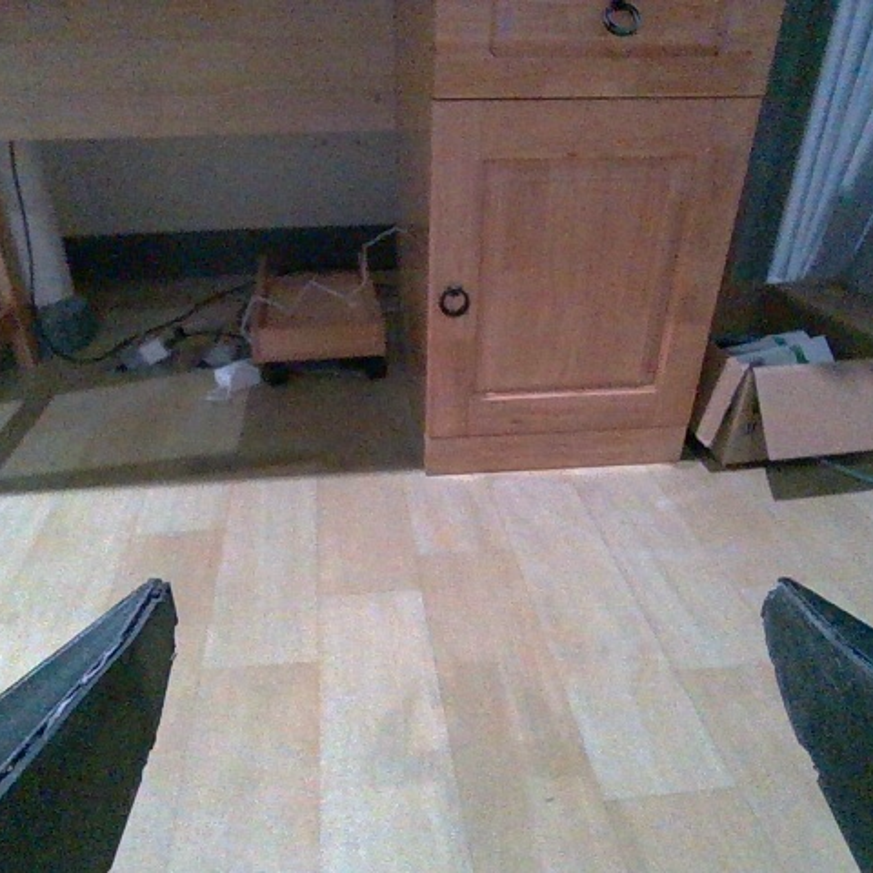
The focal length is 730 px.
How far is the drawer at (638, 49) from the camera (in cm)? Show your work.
Real size: about 40.5 cm
Opposite edges: (437, 49), (773, 49)
Size in the image = 773 - 437 = 336 px
Distance = focal length * real size / size in the image = 730 * 40.5 / 336 = 88.0 cm
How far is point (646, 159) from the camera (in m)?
0.912
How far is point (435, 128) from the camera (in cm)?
87.0
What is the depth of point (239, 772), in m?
0.685
